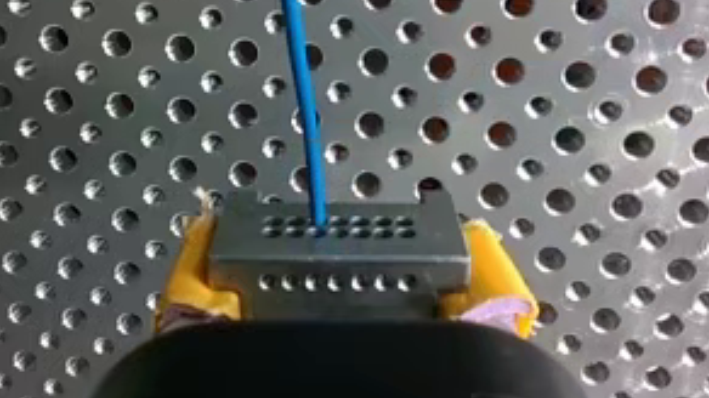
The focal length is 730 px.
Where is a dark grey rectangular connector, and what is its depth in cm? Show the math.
Location: (372, 265)
Edge pixels: (209, 258), (467, 255)
Apparent size = sqrt((467 - 209)^2 + (258 - 255)^2) = 258 px
Actual size ≈ 4.1 cm
Distance from the camera = focal length * actual size / apparent size = 730 * 4.1 / 258 = 11.6 cm
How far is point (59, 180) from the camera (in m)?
0.24
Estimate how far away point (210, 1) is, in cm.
22.0
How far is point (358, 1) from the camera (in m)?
0.21
